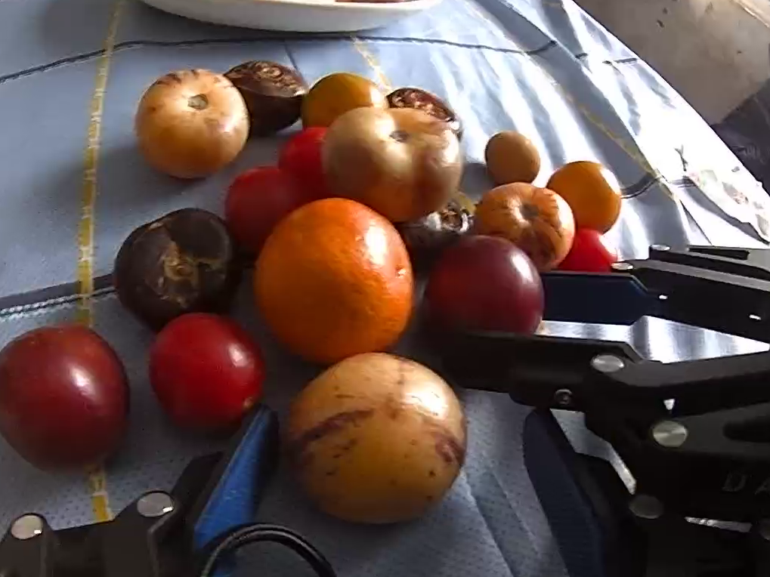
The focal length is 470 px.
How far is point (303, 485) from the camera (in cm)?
10.0
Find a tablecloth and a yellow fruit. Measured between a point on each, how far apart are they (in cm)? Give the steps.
Tablecloth: pixel (27, 223), depth ≈ 13.4 cm
Yellow fruit: pixel (376, 436), depth ≈ 9.6 cm
Gap across the image ≈ 14.9 cm
Depth gap = 13.4 − 9.6 = 3.8 cm
Distance = √(gap across the image² + depth gap²) = √(14.9² + 3.8²) = 15.4 cm
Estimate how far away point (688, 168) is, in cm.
31.9
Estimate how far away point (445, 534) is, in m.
0.12
